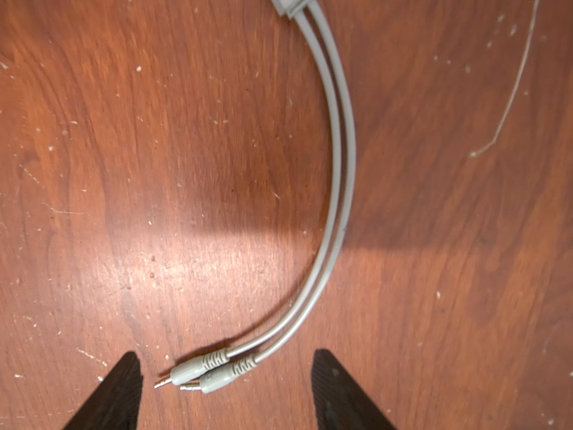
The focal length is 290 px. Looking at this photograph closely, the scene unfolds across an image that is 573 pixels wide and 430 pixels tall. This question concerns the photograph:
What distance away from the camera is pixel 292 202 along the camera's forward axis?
5.07 inches

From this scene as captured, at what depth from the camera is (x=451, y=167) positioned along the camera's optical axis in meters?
0.129

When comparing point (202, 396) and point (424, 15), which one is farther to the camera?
point (202, 396)

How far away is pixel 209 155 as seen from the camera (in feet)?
0.392

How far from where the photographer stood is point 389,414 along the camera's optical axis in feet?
0.555

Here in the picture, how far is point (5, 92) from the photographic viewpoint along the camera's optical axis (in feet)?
0.337

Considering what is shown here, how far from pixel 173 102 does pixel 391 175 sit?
9.5cm

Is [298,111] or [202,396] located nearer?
[298,111]

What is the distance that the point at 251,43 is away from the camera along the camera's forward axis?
108 millimetres

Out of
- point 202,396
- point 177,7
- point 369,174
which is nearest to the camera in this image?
point 177,7

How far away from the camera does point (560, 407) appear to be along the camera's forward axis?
0.559 ft

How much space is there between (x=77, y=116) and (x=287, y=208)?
0.101m

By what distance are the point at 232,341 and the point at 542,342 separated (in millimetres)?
141

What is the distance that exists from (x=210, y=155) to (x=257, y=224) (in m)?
0.036

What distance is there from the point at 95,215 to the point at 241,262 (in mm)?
74

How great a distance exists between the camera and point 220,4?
0.103 m

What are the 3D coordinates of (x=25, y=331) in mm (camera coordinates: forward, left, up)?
(141, 152, -65)

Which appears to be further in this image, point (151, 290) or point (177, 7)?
point (151, 290)

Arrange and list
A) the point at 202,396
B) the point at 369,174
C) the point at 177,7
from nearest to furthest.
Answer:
the point at 177,7 → the point at 369,174 → the point at 202,396

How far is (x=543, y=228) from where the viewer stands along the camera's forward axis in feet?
0.461

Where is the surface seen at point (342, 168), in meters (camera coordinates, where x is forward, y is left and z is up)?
(0.127, -0.022, 0.019)

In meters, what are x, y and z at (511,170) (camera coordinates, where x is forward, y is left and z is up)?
(0.132, -0.084, 0.017)

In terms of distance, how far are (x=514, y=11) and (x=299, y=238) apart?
0.105 meters
